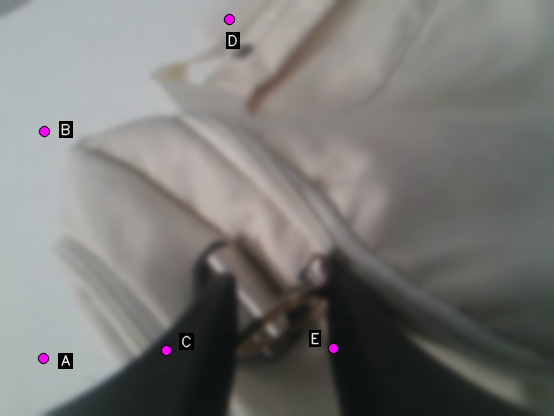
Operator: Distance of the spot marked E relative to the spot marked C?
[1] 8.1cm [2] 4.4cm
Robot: [2] 4.4cm
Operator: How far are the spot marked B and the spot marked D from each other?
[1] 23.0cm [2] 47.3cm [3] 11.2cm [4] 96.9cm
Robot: [1] 23.0cm
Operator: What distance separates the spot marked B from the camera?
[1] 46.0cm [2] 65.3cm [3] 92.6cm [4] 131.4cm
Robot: [1] 46.0cm
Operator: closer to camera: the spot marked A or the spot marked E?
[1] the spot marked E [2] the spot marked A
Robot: [1] the spot marked E
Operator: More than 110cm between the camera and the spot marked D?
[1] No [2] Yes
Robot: [1] No
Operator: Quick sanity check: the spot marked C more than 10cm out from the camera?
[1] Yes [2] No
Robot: [2] No
